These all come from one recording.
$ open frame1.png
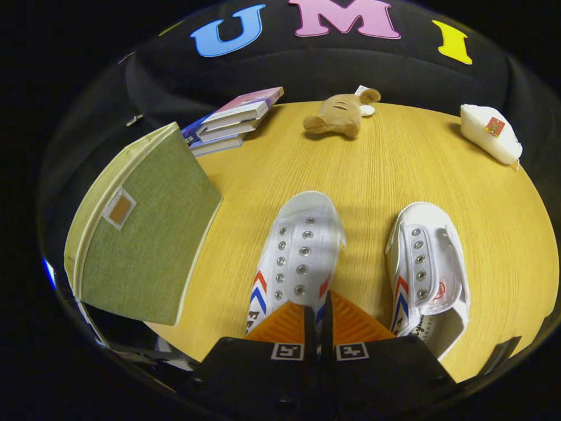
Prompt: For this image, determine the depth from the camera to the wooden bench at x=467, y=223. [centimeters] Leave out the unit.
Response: 17.0

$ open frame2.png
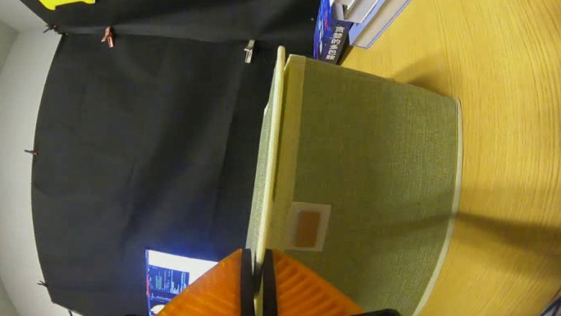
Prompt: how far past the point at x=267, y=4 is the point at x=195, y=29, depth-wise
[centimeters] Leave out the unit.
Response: 18.0

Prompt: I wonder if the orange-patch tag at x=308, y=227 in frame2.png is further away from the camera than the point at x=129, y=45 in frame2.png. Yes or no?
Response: no

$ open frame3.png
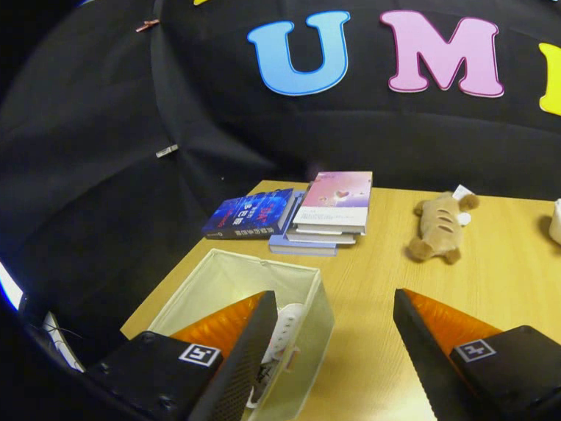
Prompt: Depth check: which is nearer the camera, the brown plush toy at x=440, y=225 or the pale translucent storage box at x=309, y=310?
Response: pale translucent storage box

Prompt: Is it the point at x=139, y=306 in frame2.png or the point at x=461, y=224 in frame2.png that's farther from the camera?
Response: point at x=139, y=306 in frame2.png

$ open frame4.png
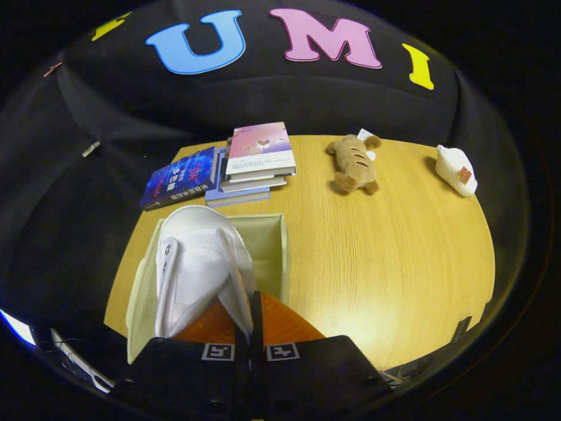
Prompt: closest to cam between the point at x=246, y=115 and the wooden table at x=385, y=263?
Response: wooden table at x=385, y=263

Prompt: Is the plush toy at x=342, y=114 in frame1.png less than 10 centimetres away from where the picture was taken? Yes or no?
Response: no

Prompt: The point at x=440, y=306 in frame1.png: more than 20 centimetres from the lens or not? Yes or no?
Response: no

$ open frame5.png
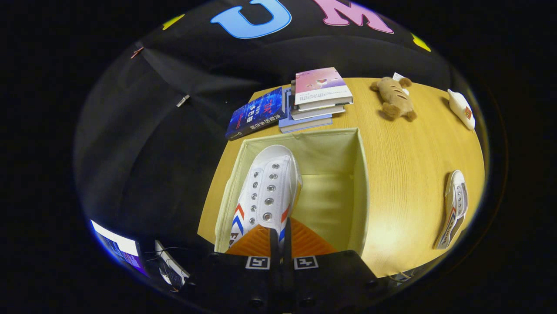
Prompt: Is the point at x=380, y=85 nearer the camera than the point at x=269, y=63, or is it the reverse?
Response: point at x=380, y=85

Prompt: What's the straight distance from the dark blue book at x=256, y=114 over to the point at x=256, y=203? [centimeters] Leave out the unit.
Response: 40.1

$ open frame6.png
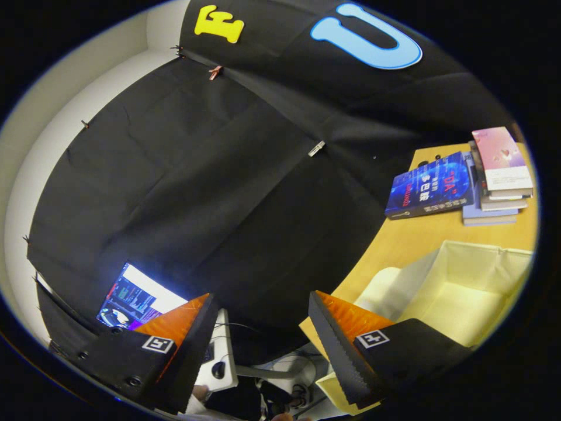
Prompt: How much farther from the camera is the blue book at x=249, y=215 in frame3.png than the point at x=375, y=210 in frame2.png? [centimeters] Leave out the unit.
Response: 46.0

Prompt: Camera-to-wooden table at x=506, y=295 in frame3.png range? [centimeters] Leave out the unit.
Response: 27.9

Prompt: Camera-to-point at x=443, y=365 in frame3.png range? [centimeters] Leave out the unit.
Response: 6.1

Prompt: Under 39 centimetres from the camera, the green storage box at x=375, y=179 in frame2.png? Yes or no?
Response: yes

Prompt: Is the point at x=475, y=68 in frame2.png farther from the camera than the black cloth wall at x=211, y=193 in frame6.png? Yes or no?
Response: no

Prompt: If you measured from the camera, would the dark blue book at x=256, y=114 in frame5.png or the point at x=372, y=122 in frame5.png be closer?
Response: point at x=372, y=122 in frame5.png

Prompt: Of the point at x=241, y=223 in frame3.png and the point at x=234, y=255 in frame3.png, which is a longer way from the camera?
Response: point at x=241, y=223 in frame3.png

